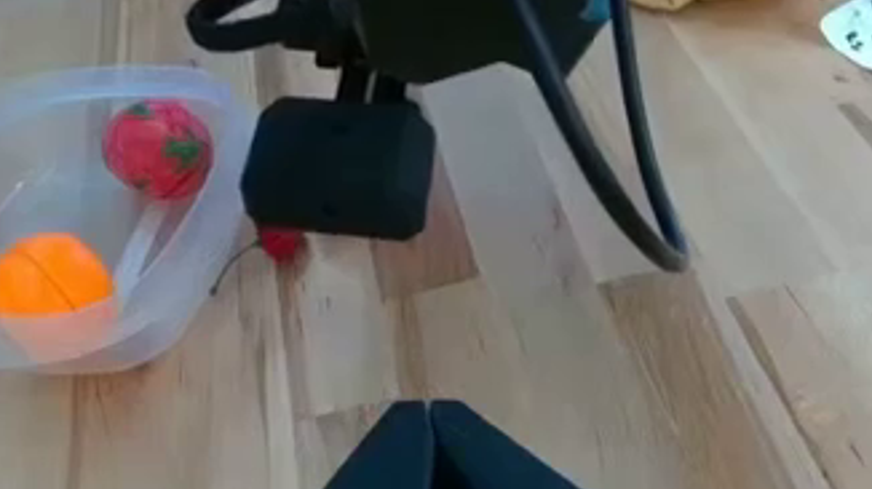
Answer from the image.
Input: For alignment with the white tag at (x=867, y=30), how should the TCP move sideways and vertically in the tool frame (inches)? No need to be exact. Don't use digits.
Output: ten inches right / one inch up
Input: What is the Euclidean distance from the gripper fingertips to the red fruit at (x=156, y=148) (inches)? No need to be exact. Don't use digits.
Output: thirteen inches
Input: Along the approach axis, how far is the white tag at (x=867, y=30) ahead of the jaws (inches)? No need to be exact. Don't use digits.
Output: fourteen inches
